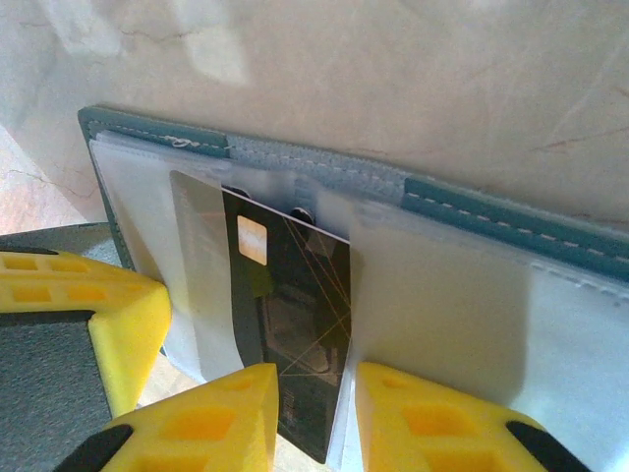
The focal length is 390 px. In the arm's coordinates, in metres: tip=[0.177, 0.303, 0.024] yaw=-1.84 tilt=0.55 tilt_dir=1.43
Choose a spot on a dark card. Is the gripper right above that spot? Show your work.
Dark card: pixel (295, 316)
Where the gripper would land: (326, 368)
Error right in the image ≈ -0.009 m
Error up in the image ≈ 0.013 m
Image right, in the arm's axes = (cos(yaw), sin(yaw)) = (cos(-1.84), sin(-1.84)) = (-0.266, -0.964)
Image up, in the arm's axes = (-sin(yaw), cos(yaw)) = (0.964, -0.266)
Move = error right × image right + error up × image up = -0.009 × (-0.266, -0.964) + 0.013 × (0.964, -0.266) = (0.015, 0.005) m
New position = tip + move = (0.177, 0.303) + (0.015, 0.005) = (0.192, 0.308) m
Distance to move = √(0.015² + 0.005²) = 0.016 m
Lined up (within 0.02 m)? 0.016 < 0.02, so yes
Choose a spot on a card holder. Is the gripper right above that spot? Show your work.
Card holder: pixel (462, 211)
Where the gripper would land: (326, 368)
Error right in the image ≈ 0.023 m
Error up in the image ≈ 0.048 m
Image right, in the arm's axes = (cos(yaw), sin(yaw)) = (cos(-1.84), sin(-1.84)) = (-0.266, -0.964)
Image up, in the arm's axes = (-sin(yaw), cos(yaw)) = (0.964, -0.266)
Move = error right × image right + error up × image up = 0.023 × (-0.266, -0.964) + 0.048 × (0.964, -0.266) = (0.040, -0.035) m
New position = tip + move = (0.177, 0.303) + (0.040, -0.035) = (0.217, 0.268) m
Distance to move = √(0.040² + (-0.035)²) = 0.053 m
Lined up (within 0.02 m)? 0.053 ≥ 0.02, so no
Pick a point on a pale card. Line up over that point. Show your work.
Pale card: pixel (201, 274)
Where the gripper would land: (326, 368)
Error right in the image ≈ -0.040 m
Error up in the image ≈ 0.014 m
Image right, in the arm's axes = (cos(yaw), sin(yaw)) = (cos(-1.84), sin(-1.84)) = (-0.266, -0.964)
Image up, in the arm's axes = (-sin(yaw), cos(yaw)) = (0.964, -0.266)
Move = error right × image right + error up × image up = -0.040 × (-0.266, -0.964) + 0.014 × (0.964, -0.266) = (0.024, 0.035) m
New position = tip + move = (0.177, 0.303) + (0.024, 0.035) = (0.201, 0.338) m
Distance to move = √(0.024² + 0.035²) = 0.042 m
Already lined up (within 0.02 m)? 0.042 ≥ 0.02, so no
